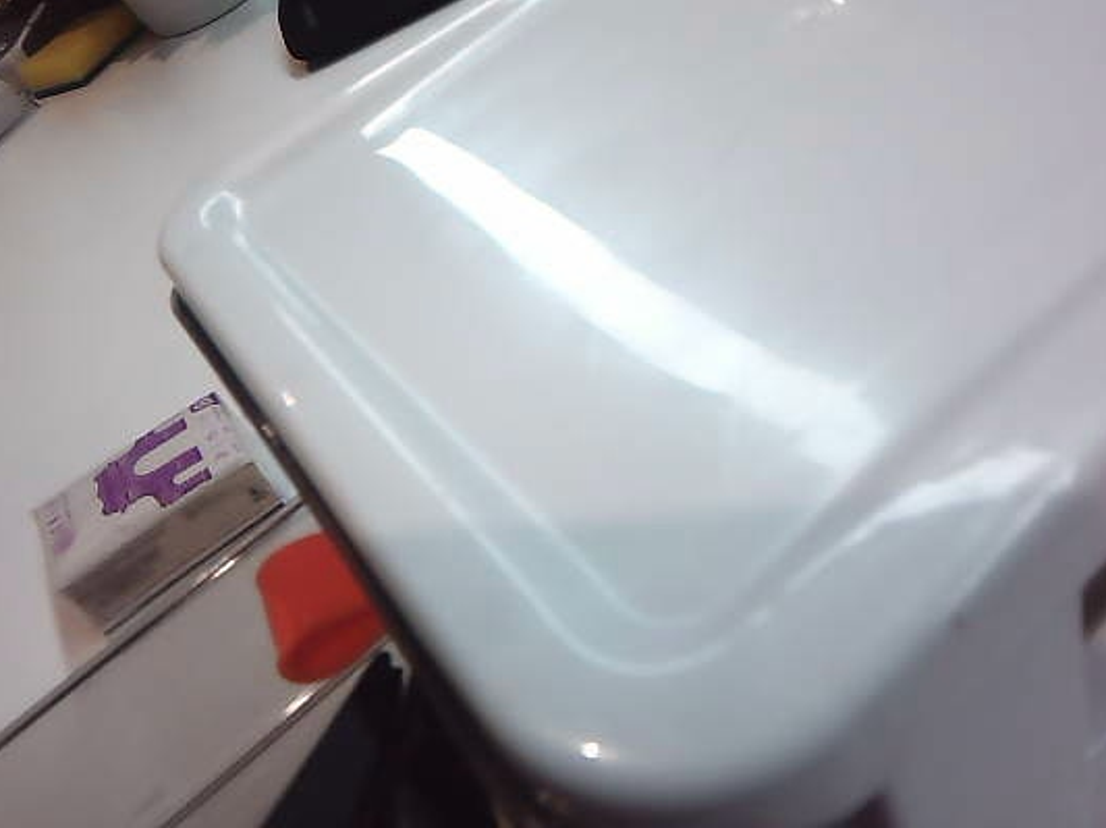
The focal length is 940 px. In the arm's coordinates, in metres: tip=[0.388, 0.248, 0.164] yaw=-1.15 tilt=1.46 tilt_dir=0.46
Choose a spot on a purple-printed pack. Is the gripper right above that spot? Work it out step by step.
Purple-printed pack: at (152, 507)
Where the gripper would land: (409, 694)
Gap right in the image ~ -0.152 m
Gap up in the image ~ 0.155 m
Image right, in the arm's axes = (cos(yaw), sin(yaw)) = (cos(-1.15), sin(-1.15)) = (0.408, -0.913)
Image up, in the arm's axes = (-sin(yaw), cos(yaw)) = (0.913, 0.408)
Move = gap right * image right + gap up * image up = -0.152 * (0.408, -0.913) + 0.155 * (0.913, 0.408) = (0.079, 0.202) m
New position = tip + move = (0.388, 0.248) + (0.079, 0.202) = (0.467, 0.450) m
Length of the move = sqrt(0.079**2 + 0.202**2) = 0.217 m
Lined up (within 0.02 m)? 0.217 >= 0.02, so no
